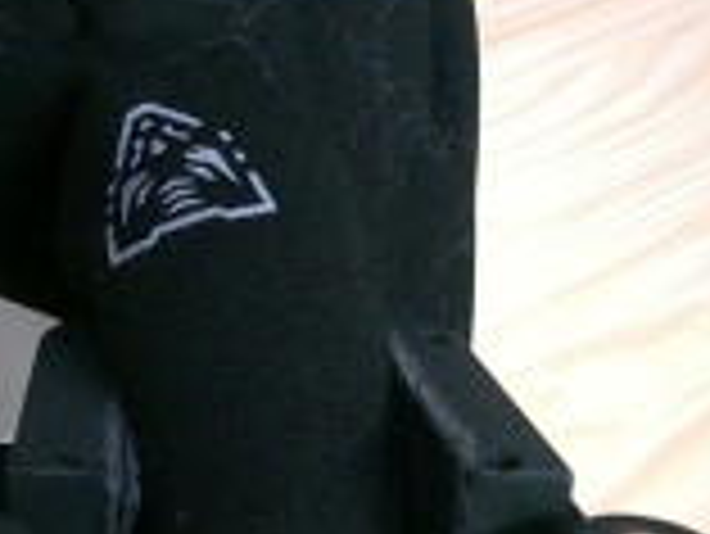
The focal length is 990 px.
Estimate depth: the black glove at pixel column 196, row 128. approximately 10.3cm
Is the separation between the spot at column 694, row 237 and the camera under 70cm? Answer yes or no. yes
Can you tell how far the spot at column 477, row 504 is from the camera? approximately 8.0cm
Which one's further back, the spot at column 42, row 477 or the spot at column 273, row 156? the spot at column 273, row 156
How far into the scene is the spot at column 192, row 328, counting from the camera? approximately 8.9cm
